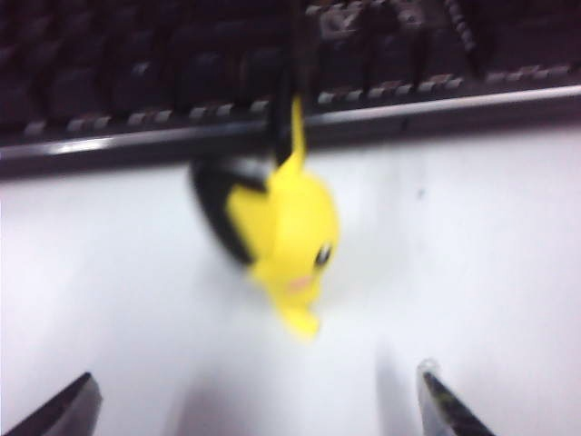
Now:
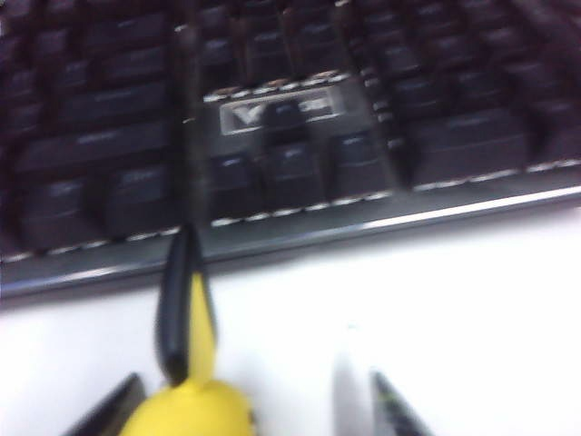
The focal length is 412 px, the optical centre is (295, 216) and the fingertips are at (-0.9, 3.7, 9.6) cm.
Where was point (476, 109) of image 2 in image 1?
[543, 13]
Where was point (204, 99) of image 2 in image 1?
[307, 8]
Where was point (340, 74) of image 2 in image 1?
out of view
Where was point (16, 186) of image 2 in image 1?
[169, 56]
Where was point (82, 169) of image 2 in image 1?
[219, 46]
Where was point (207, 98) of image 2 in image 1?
[309, 7]
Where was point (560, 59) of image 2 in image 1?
out of view
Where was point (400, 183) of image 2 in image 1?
[474, 74]
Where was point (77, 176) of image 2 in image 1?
[216, 51]
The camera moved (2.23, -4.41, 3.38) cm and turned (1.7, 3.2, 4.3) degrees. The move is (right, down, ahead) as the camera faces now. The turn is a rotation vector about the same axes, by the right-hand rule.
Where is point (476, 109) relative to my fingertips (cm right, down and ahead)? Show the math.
Same point in image 1: (543, 13)
Lens distortion: small
With the camera's turn undone = (543, 13) rotated by (-1.7, -3.2, -4.3) degrees = (495, 17)
Disparity in y = 17 - 109 = -92 px
Pixels from centre = 17 - 216 = -199 px
Depth = (focal length · move down - pixels from centre · move ahead) / disparity = (412 · (-4.41) - (-199) · 3.38) / (-92) = (-1816.92 - (-672.62)) / (-92) = -1144.3 / (-92) = 12.4 cm
Right of the camera = (x - centre x) · depth / focal length = (476 - 295) · 12.4 / 412 = 5.4 cm
Down from the camera = (y - centre y) · depth / focal length = (109 - 216) · 12.4 / 412 = -3.2 cm
From the fingertips = (right, down, depth) - fingertips = (5.4, -3.2, 12.4) - (-0.9, 3.7, 9.6) = (6.3, -6.9, 2.8) cm
If I closed now, would that point be between the fingertips? no
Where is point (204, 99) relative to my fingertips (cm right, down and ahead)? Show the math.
Same point in image 1: (307, 8)
Lens distortion: small
With the camera's turn undone = (307, 8) rotated by (-1.7, -3.2, -4.3) degrees = (269, 23)
Disparity in y = 23 - 99 = -76 px
Pixels from centre = 23 - 216 = -193 px
Depth = (focal length · move down - pixels from centre · move ahead) / disparity = (412 · (-4.41) - (-193) · 3.38) / (-76) = (-1816.92 - (-652.34)) / (-76) = -1164.58 / (-76) = 15.3 cm
Right of the camera = (x - centre x) · depth / focal length = (204 - 295) · 15.3 / 412 = -3.4 cm
Down from the camera = (y - centre y) · depth / focal length = (99 - 216) · 15.3 / 412 = -4.3 cm
From the fingertips = (right, down, depth) - fingertips = (-3.4, -4.3, 15.3) - (-0.9, 3.7, 9.6) = (-2.5, -8.0, 5.7) cm
If I closed now, would that point be between the fingertips? no
